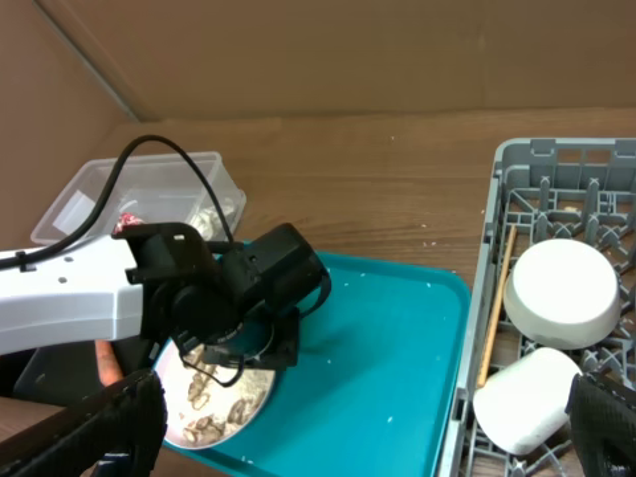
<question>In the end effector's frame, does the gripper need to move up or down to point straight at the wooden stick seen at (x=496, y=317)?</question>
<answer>Down</answer>
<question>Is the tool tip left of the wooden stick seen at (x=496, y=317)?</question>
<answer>Yes</answer>
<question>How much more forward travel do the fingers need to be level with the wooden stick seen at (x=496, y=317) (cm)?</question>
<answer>31.7 cm</answer>
